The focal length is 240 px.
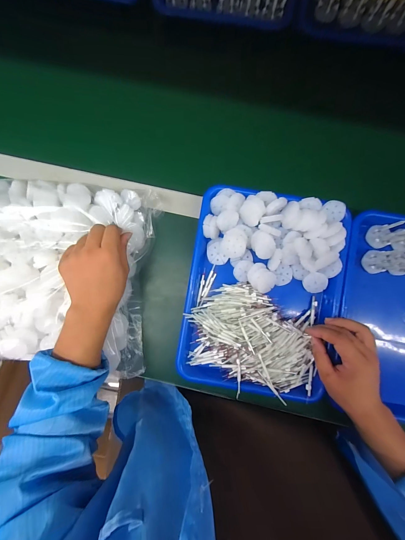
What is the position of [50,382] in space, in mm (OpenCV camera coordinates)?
(-185, 138, 287)

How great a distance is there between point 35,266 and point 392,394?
2.231 ft

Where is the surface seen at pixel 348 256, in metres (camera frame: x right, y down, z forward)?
(0.239, -0.023, 0.389)

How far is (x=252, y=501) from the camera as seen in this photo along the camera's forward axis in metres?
0.234

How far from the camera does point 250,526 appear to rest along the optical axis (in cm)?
21.0

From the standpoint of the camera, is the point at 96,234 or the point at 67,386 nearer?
the point at 67,386

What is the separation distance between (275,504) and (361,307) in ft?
1.052

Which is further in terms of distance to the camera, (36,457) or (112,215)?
(112,215)

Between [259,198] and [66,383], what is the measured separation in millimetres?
378

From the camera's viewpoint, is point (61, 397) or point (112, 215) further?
point (112, 215)

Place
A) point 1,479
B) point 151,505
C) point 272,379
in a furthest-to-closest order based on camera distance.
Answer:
point 272,379 → point 1,479 → point 151,505

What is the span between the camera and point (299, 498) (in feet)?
0.780

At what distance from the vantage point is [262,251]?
1.276 ft

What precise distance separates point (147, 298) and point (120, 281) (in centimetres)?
8.6

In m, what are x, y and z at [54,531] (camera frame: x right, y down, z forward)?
(-0.128, 0.225, 0.202)

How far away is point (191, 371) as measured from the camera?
1.330ft

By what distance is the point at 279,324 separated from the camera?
39.4 centimetres

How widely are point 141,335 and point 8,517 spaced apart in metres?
0.241

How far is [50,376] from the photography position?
0.289m

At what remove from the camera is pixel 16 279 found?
0.383 m

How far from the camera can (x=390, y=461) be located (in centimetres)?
31.5

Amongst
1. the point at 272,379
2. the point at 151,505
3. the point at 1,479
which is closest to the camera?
the point at 151,505
